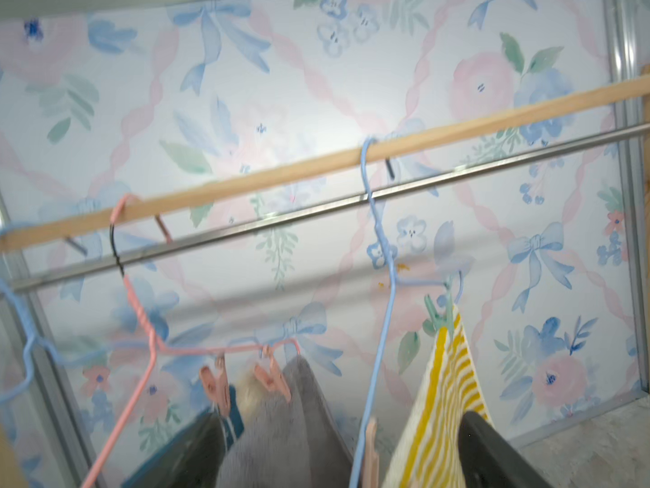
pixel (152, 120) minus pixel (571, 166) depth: -4.4 inches
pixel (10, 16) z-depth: 19.9 inches
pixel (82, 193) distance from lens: 20.9 inches
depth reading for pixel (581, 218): 26.2 inches
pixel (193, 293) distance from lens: 22.3 inches
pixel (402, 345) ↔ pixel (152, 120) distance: 24.0 inches
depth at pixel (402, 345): 24.7 inches
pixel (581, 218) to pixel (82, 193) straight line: 39.4 inches
